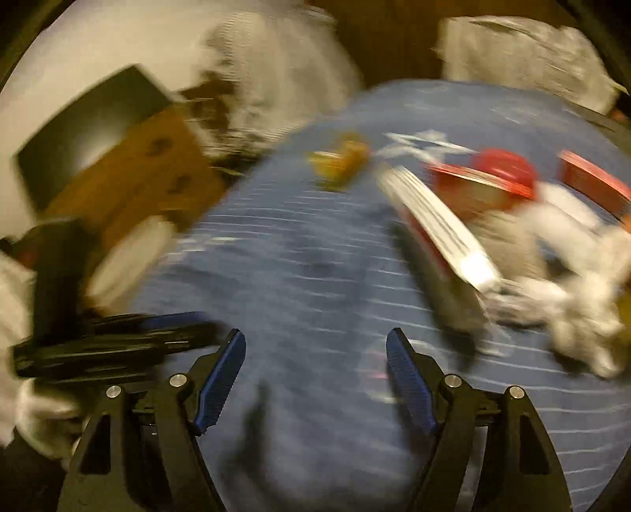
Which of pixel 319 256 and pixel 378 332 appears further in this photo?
pixel 319 256

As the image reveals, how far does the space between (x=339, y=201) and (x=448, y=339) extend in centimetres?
20.0

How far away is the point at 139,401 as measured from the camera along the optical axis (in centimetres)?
6.3

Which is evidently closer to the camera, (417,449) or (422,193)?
(417,449)

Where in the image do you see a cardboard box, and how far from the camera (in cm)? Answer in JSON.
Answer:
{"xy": [130, 166], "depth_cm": 60.1}

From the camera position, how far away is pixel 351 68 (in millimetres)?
1569

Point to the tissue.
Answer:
[572,311]

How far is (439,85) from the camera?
652 millimetres

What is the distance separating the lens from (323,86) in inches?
46.92

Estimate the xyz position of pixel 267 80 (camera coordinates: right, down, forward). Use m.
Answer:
(-0.251, -0.988, 0.970)

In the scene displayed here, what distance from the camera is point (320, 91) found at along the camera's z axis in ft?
3.86

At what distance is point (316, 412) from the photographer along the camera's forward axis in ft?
0.43

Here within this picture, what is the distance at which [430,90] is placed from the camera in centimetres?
59.8

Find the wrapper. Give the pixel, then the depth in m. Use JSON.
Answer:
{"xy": [341, 160], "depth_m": 0.294}

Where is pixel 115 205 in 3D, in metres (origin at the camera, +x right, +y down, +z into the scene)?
(-0.677, -0.218, 0.594)

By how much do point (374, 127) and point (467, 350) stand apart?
0.47m

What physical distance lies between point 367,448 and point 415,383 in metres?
0.07

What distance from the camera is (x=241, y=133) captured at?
101.1cm

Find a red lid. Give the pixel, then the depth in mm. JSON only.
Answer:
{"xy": [505, 169], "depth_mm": 148}

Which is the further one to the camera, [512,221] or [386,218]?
[386,218]

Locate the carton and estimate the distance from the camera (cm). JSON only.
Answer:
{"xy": [438, 225], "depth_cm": 11.7}

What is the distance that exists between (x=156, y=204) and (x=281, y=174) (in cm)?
62.3
